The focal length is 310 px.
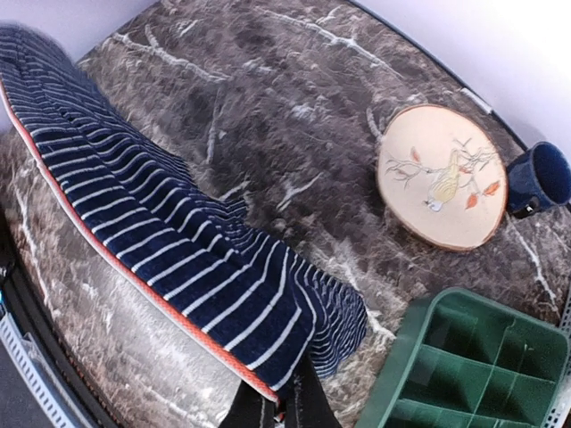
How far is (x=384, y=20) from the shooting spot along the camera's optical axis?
1.466ft

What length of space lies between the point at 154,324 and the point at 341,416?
0.827 feet

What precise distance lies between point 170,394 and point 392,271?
0.31m

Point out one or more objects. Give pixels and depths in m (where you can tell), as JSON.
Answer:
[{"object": "underwear", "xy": [179, 259]}, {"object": "marbled bench", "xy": [268, 107], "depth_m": 0.401}]

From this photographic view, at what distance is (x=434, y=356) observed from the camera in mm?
265

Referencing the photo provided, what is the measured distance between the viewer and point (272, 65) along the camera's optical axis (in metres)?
0.42

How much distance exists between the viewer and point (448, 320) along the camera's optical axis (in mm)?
303

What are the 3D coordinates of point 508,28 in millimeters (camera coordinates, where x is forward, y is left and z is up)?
(284, -322, 259)

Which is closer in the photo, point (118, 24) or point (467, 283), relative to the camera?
point (467, 283)

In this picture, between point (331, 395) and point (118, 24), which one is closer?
point (331, 395)

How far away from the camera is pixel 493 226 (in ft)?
1.08

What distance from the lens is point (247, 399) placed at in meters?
0.07

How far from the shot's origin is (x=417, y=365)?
0.28 meters

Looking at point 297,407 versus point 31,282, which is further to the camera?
point 31,282

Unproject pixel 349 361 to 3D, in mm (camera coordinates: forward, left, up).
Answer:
(321, -84, -172)

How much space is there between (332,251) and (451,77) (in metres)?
0.36

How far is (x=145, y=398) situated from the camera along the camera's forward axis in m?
0.31

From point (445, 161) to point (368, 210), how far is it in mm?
133
